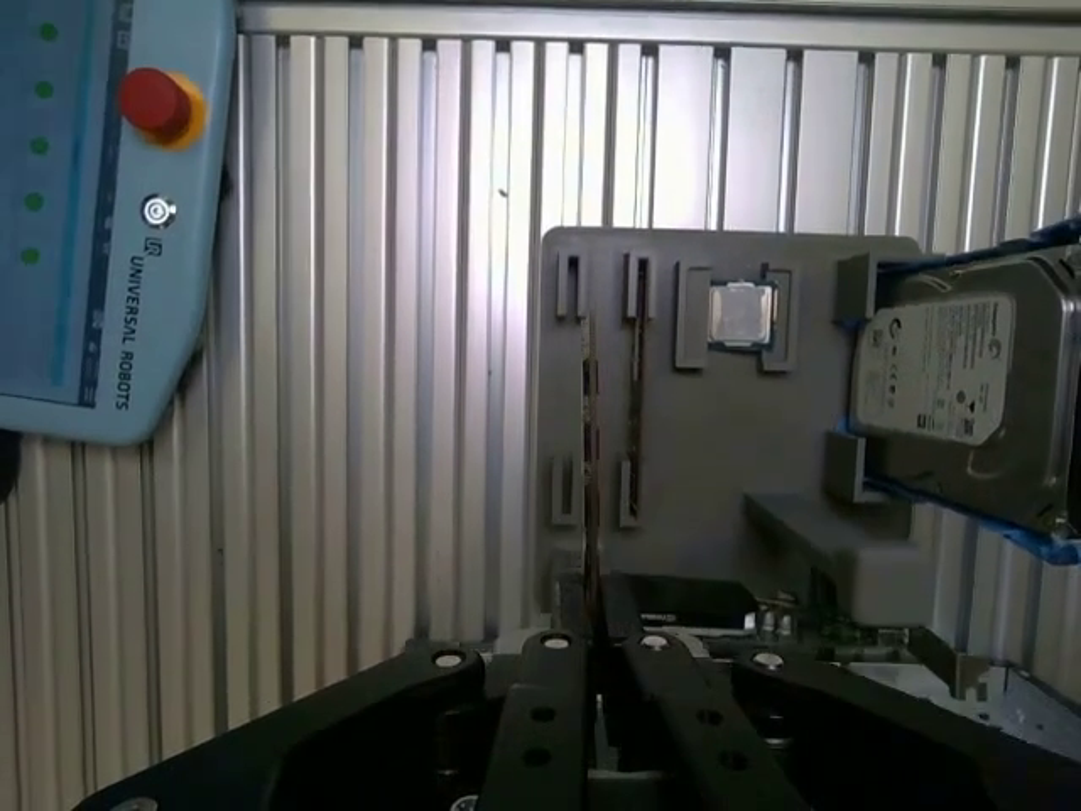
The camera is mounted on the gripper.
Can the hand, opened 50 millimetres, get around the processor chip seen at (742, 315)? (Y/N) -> Y
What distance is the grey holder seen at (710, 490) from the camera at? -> 370 millimetres
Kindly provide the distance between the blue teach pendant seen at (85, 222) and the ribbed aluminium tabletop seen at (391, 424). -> 185 millimetres
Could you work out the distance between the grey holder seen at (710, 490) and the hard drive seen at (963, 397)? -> 138 millimetres
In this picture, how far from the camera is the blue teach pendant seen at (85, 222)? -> 336 millimetres
